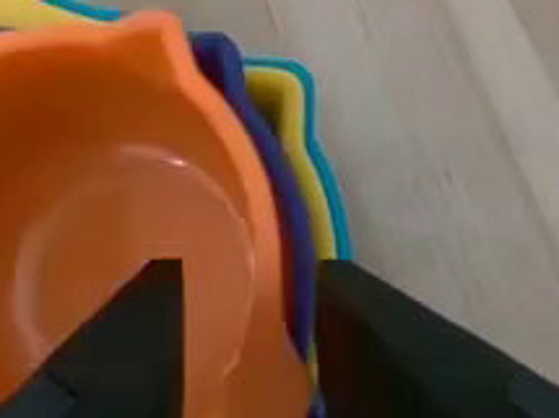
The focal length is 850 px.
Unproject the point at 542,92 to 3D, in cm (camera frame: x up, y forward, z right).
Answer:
(2.4, 17.5, 5.2)

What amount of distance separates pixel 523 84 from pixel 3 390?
11.7cm

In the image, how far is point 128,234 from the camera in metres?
0.145

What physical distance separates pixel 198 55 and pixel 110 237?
0.132 ft

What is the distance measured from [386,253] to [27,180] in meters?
0.074

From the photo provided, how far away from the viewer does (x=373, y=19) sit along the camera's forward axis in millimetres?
184

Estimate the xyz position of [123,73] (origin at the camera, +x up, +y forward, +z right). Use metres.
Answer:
(0.021, 0.129, -0.025)

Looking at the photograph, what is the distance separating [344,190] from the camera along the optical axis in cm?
17.9

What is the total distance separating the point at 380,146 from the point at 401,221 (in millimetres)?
16

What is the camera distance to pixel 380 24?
18.4cm

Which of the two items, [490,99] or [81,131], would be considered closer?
[81,131]

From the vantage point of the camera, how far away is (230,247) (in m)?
0.137

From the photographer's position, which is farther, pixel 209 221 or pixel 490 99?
pixel 490 99

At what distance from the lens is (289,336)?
0.367 ft

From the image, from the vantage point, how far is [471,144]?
0.176 m

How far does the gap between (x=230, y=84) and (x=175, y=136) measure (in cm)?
2.1

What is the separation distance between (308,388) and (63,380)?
49mm

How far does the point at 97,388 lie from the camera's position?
0.068 m

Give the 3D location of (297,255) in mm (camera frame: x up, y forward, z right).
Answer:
(-6, 115, 2)

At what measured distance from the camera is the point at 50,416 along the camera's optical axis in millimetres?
63
